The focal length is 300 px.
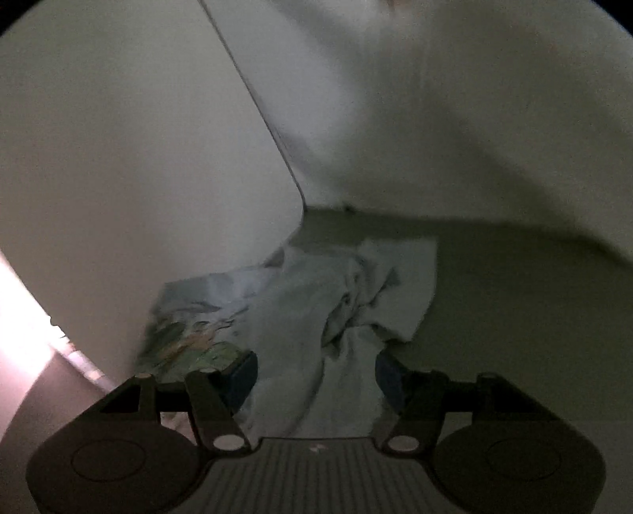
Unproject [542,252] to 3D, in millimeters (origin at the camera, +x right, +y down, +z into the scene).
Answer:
(325, -48, 327)

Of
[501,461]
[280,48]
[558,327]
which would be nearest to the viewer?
[501,461]

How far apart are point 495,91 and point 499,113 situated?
3.3 cm

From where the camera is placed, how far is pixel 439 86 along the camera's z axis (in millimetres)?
313

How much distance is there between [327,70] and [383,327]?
0.39 metres

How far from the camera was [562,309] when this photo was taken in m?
0.26

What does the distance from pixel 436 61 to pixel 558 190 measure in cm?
25.9

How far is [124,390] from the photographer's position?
8.1cm

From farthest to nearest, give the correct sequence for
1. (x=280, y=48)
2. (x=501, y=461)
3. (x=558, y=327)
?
(x=280, y=48), (x=558, y=327), (x=501, y=461)

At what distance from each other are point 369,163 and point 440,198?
129 mm

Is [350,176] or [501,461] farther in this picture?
[350,176]

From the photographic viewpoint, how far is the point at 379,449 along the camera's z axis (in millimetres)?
60

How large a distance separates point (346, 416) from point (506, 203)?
389 mm

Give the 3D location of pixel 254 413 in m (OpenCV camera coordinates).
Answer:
(-0.051, 0.110, 0.235)

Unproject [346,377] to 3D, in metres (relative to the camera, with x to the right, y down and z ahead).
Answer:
(0.029, 0.082, 0.256)

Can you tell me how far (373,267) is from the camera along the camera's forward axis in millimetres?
356

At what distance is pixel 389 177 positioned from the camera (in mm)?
453

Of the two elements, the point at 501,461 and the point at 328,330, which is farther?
the point at 328,330

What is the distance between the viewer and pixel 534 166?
12.40 inches

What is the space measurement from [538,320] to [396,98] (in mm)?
354

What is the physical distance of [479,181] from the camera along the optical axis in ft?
1.25

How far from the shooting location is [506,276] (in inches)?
12.73

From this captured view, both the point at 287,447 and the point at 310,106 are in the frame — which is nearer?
the point at 287,447
